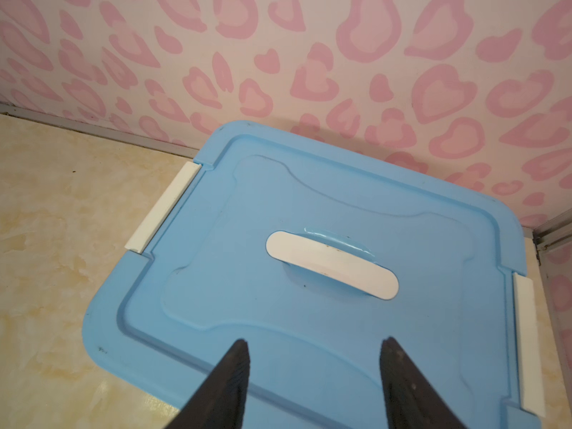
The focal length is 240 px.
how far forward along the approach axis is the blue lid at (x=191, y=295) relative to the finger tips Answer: Around 0.080 m
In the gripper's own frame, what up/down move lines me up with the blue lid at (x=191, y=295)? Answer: 0.049 m down
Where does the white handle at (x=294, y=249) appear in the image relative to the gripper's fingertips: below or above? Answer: Above
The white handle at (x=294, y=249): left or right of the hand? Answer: Left
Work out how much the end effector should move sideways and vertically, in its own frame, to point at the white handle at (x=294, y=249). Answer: 0.014 m left, 0.030 m down
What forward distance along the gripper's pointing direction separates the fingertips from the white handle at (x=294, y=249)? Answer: Around 0.111 m
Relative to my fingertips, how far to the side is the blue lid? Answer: 0.092 m left
